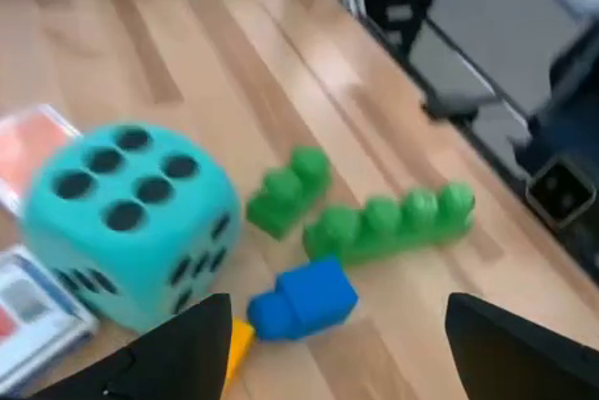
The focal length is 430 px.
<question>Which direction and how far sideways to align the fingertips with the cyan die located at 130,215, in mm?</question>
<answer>About 88 millimeters to the left, I think.</answer>
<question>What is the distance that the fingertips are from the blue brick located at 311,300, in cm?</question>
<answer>Around 13 centimeters to the blue brick located at 311,300.</answer>
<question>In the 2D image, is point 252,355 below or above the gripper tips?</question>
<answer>In the 2D image, point 252,355 is below the gripper tips.</answer>
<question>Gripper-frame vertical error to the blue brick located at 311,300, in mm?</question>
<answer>The up/down move of the end effector in its own frame that lines it up with the blue brick located at 311,300 is 57 millimeters down.</answer>
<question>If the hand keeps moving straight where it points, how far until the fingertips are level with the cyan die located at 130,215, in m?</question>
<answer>0.08 meters more.</answer>
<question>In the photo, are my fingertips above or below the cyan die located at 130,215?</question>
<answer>The fingertips appear below the cyan die located at 130,215 in the photo.</answer>
